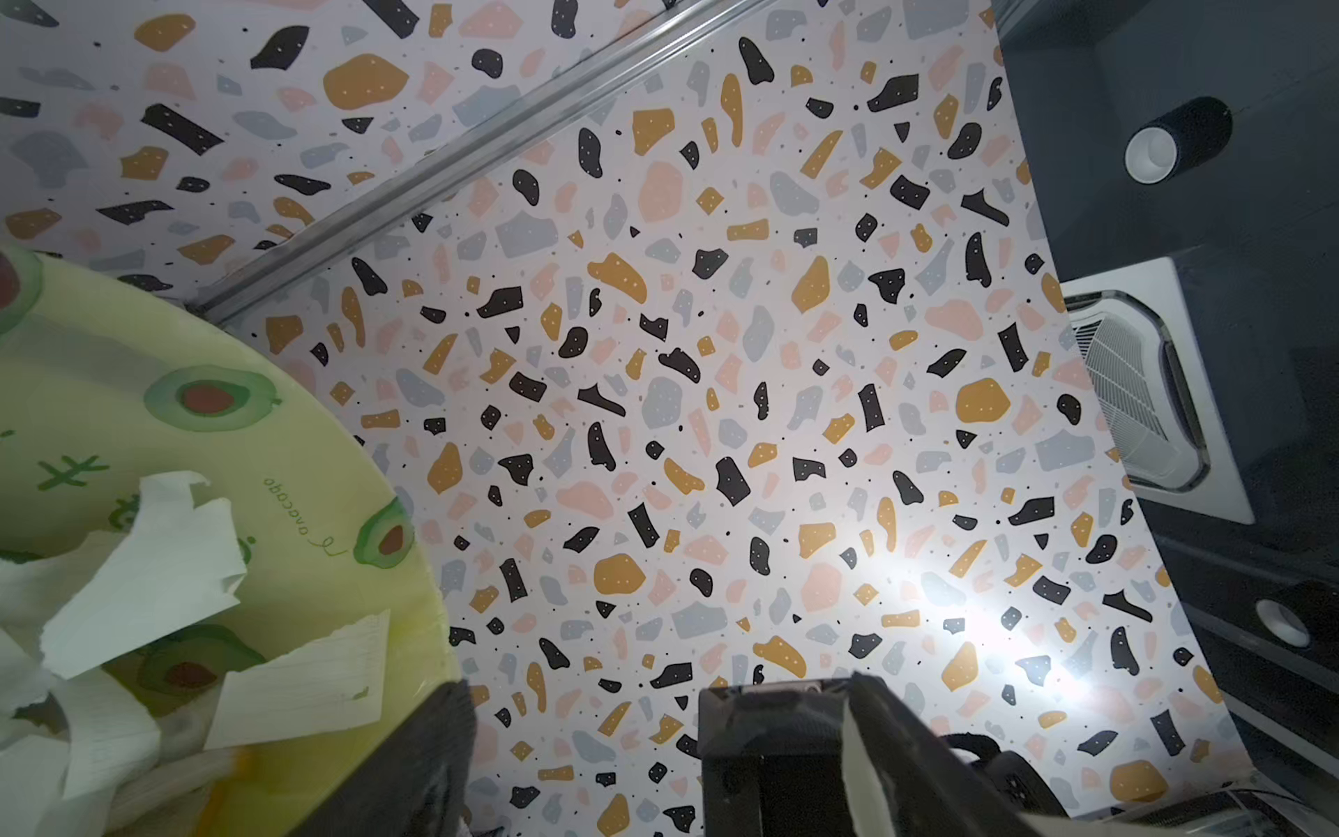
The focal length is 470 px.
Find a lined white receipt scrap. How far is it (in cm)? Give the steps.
Location: (309, 692)
Endpoints: (290, 652), (310, 733)
Size in the image = sqrt((310 - 290)^2 + (733 - 652)^2) = 83 px
True size: about 3.9 cm
Depth = focal length * true size / size in the image = 470 * 3.9 / 83 = 22.1 cm
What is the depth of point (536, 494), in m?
0.58
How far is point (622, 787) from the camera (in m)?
0.62
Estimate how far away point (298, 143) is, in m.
0.42
